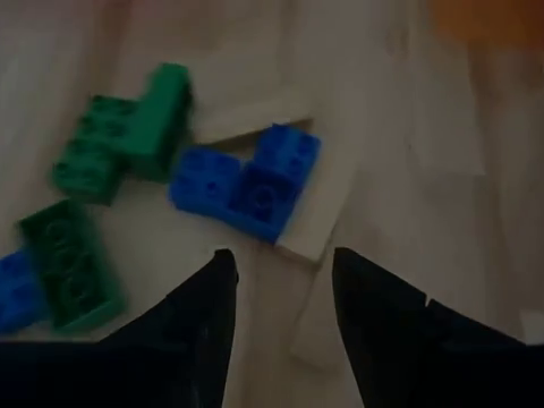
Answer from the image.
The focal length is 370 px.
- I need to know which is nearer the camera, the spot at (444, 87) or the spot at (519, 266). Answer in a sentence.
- The nearer to the camera, of the spot at (444, 87) and the spot at (519, 266), is the spot at (519, 266).
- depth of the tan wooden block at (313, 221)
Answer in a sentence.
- Measured from the camera, the tan wooden block at (313, 221) is 19.5 cm away.
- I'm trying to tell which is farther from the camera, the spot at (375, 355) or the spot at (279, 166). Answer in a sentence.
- Comparing the spot at (279, 166) and the spot at (375, 355), the more distant object is the spot at (279, 166).
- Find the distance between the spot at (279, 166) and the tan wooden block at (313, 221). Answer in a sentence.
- The real-world distance between the spot at (279, 166) and the tan wooden block at (313, 221) is approximately 3.5 cm.
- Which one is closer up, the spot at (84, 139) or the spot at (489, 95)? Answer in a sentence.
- In the depth comparison of the spot at (84, 139) and the spot at (489, 95), the closer one is the spot at (84, 139).
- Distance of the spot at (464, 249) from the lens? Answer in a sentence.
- The spot at (464, 249) is at a depth of 20.8 cm.
